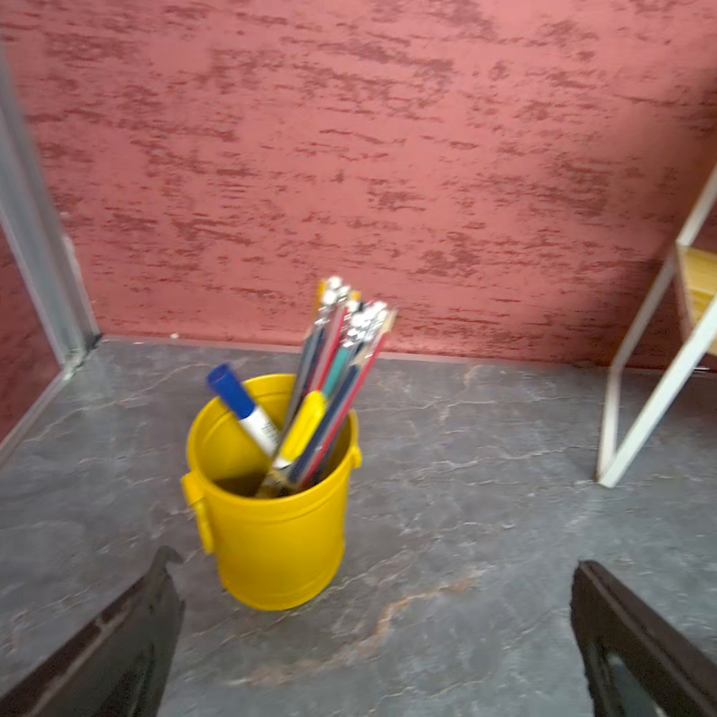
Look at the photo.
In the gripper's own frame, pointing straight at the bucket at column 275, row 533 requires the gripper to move down.
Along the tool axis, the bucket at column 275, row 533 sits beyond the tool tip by 0.091 metres.
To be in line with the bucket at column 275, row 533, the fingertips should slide 0.053 metres to the left.
